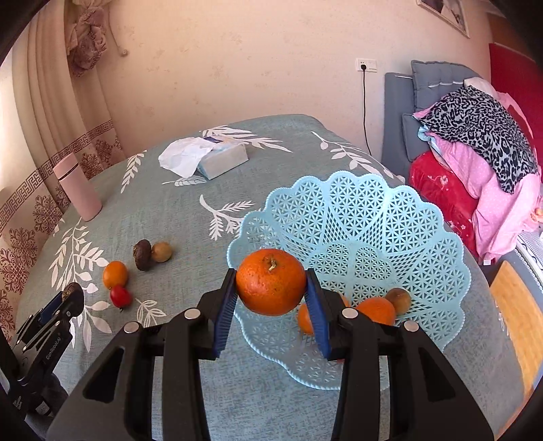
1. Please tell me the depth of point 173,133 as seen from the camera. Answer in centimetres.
98.1 centimetres.
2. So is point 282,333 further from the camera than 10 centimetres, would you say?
Yes.
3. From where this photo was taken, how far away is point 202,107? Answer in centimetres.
94.0 centimetres.
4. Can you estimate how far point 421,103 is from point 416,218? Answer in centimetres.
143.9 centimetres.
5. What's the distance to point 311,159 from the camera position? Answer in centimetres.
37.3 centimetres.
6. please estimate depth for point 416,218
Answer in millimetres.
186 millimetres.
